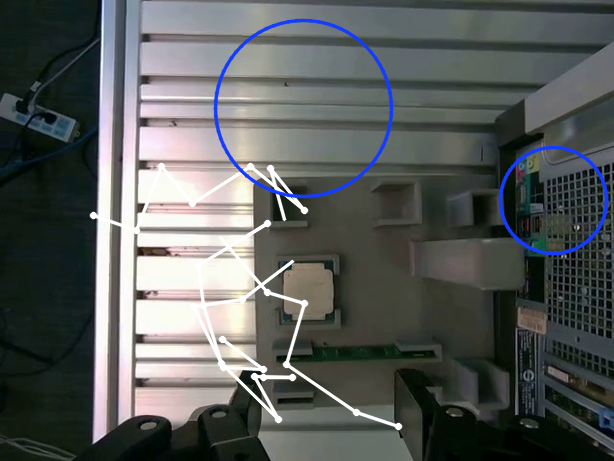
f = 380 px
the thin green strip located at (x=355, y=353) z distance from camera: 33.5 centimetres
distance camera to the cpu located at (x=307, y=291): 32.7 centimetres
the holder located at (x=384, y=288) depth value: 34.4 centimetres
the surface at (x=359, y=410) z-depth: 34.7 centimetres
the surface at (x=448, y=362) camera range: 34.3 centimetres
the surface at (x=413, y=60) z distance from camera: 35.6 centimetres
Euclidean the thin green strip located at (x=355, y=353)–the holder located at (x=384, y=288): 6.2 centimetres
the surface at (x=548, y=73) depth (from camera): 35.8 centimetres
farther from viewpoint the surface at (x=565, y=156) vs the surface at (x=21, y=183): The surface at (x=21, y=183)
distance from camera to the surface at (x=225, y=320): 34.6 centimetres
